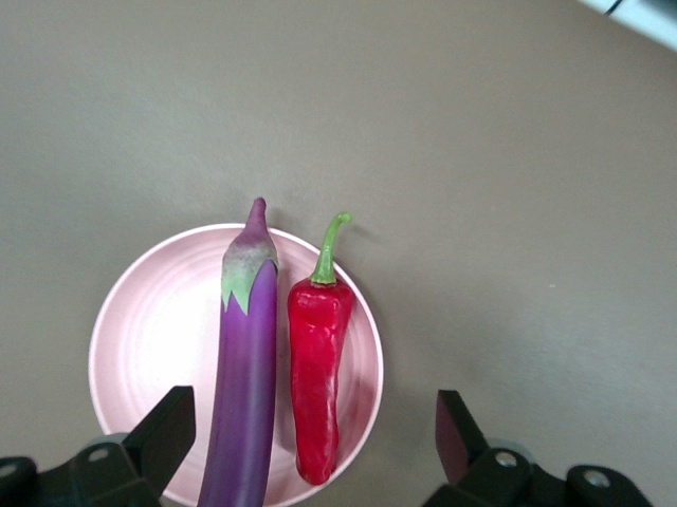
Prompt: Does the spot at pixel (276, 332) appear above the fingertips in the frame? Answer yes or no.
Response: yes

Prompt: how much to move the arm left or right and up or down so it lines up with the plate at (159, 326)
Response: left by 12.2 cm; up by 0.1 cm

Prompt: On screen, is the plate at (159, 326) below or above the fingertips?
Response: above

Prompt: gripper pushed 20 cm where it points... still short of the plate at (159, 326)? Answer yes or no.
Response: no

